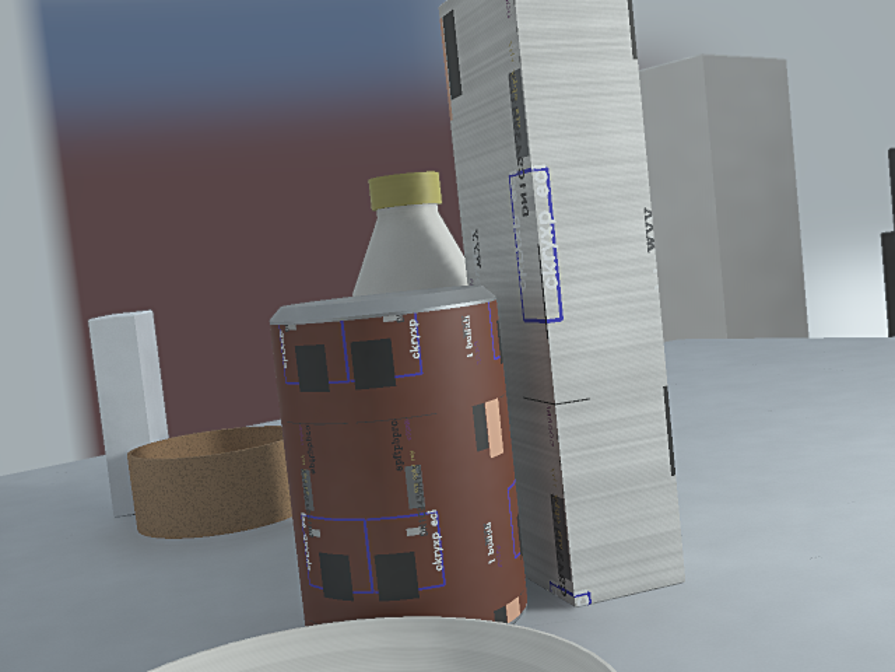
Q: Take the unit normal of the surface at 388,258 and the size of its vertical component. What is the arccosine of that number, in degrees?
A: approximately 65 degrees
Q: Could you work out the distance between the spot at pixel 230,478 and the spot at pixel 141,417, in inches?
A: approximately 3.6in
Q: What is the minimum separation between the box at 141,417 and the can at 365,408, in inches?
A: approximately 9.1in
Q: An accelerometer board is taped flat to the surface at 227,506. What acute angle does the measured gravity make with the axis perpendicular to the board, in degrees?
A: approximately 89 degrees
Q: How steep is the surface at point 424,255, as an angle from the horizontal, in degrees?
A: approximately 65 degrees
